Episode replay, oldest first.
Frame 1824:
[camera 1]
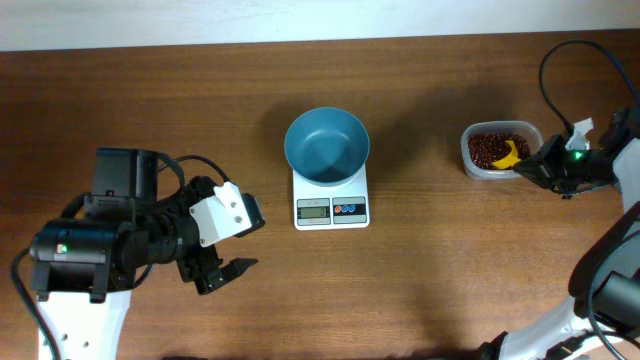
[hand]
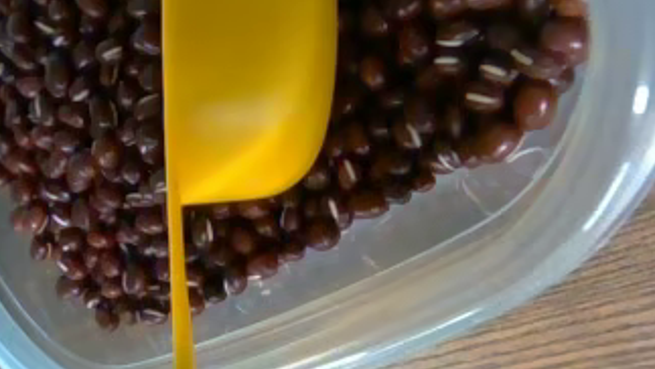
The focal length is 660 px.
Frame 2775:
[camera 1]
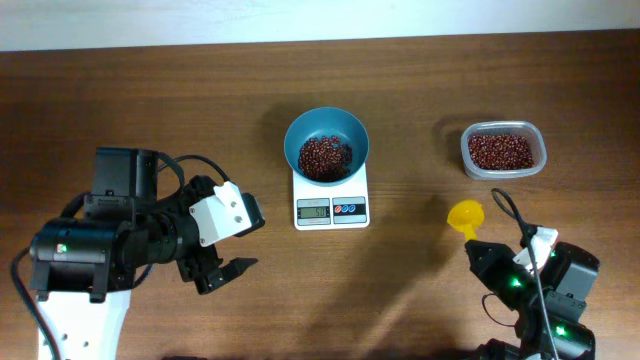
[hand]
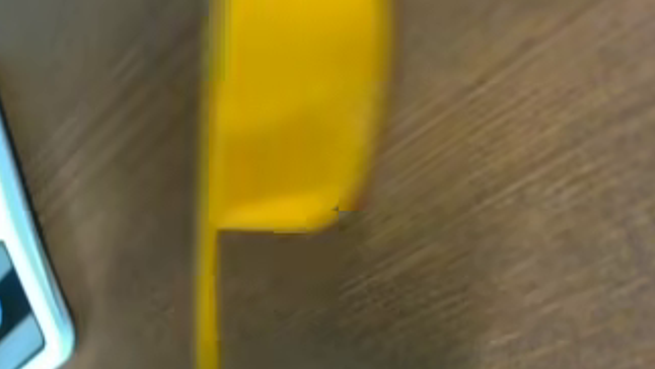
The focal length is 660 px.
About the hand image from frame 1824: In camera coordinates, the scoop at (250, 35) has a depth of 0.104 metres.
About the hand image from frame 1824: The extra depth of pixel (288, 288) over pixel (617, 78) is 0.072 metres.
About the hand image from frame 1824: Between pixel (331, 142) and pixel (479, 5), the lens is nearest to pixel (479, 5).
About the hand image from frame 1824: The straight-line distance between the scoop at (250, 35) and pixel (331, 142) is 0.032 metres.
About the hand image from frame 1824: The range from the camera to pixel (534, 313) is 0.166 metres.
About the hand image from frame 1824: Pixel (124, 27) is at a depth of 0.131 metres.
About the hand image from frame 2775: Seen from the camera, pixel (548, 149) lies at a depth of 0.175 metres.
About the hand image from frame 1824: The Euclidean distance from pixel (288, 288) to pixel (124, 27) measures 0.065 metres.
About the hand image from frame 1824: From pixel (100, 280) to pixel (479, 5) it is 0.108 metres.
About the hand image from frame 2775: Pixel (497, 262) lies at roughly 0.180 metres from the camera.
